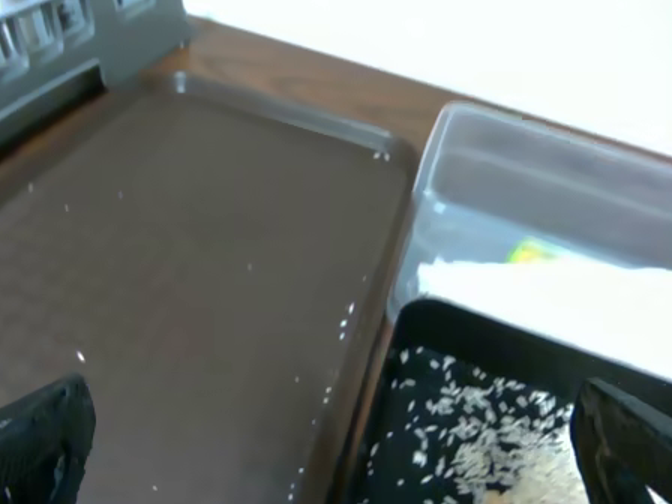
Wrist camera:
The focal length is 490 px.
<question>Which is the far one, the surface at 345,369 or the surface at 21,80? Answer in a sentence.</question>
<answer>The farther one is the surface at 21,80.</answer>
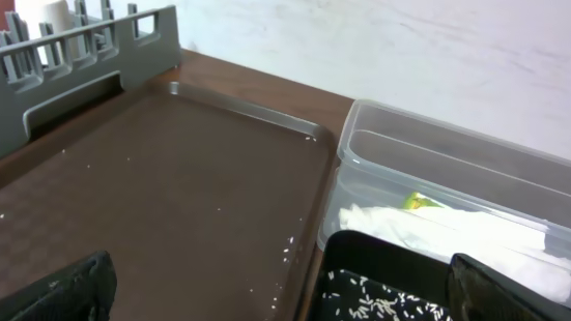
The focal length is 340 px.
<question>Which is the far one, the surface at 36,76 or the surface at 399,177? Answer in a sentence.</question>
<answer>The farther one is the surface at 36,76.</answer>
